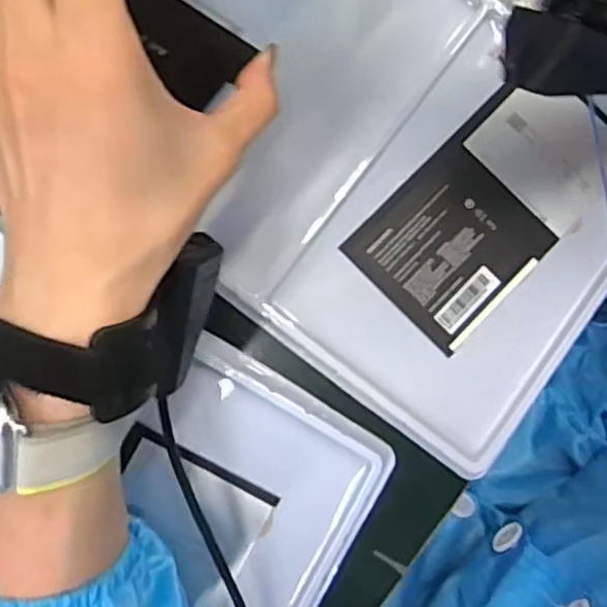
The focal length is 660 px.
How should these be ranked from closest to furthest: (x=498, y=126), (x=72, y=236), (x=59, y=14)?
(x=59, y=14) → (x=72, y=236) → (x=498, y=126)

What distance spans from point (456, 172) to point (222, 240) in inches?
5.69

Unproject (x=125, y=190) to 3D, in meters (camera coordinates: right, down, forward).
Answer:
(-0.058, -0.039, 0.224)

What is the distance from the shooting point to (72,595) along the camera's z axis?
288 millimetres

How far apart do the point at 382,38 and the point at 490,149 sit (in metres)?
0.096

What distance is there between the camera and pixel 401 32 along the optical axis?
385 mm

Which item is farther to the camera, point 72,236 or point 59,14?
point 72,236

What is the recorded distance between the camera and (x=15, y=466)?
0.817 ft

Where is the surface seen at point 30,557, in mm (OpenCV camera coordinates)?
(-99, 90, 274)

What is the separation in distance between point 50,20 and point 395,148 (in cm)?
22.9

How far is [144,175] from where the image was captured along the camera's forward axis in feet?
0.743

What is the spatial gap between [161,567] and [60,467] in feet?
0.325

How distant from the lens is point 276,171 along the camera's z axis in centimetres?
39.9

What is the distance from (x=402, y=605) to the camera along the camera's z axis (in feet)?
1.618

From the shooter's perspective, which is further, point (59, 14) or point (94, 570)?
point (94, 570)

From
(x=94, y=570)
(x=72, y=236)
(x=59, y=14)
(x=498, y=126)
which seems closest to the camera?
(x=59, y=14)

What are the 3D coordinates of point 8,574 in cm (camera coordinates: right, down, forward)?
(-10.8, 9.8, 28.1)

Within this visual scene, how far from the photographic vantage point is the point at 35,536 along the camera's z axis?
26.9 centimetres

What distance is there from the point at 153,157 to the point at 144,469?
233 millimetres

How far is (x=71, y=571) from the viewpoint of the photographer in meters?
0.282

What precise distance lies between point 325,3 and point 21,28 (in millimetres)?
225

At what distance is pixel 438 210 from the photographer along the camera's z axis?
15.22 inches
